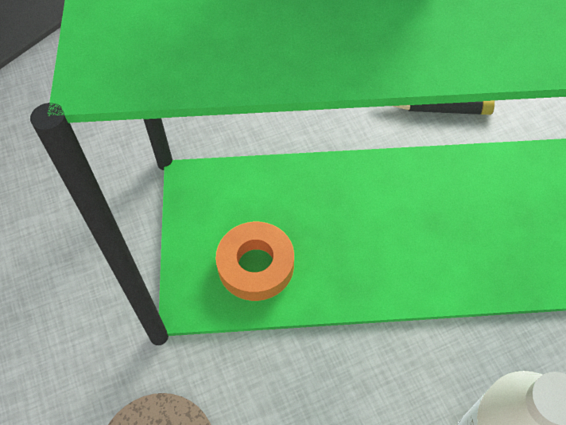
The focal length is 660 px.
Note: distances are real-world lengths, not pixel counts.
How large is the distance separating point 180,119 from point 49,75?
0.514ft

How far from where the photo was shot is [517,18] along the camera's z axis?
335mm

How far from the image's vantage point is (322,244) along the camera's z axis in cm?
59.6

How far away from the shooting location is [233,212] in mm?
615

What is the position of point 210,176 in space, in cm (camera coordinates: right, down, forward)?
(-7.0, -3.5, 63.5)

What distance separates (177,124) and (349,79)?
0.39m

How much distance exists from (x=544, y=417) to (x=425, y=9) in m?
0.23

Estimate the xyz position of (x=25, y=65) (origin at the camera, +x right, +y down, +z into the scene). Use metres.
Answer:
(-0.277, -0.158, 0.718)

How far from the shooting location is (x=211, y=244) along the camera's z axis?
598 millimetres

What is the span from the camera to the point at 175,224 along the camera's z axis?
60.9 centimetres

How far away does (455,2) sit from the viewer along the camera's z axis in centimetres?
34.1

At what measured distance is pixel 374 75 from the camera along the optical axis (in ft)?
1.04

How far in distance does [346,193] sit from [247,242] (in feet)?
0.36

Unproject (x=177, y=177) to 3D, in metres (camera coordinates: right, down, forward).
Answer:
(-0.101, -0.033, 0.635)

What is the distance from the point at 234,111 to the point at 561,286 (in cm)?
38.9

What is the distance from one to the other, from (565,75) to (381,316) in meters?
0.29

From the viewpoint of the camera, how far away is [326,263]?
587 mm

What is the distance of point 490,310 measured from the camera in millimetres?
562
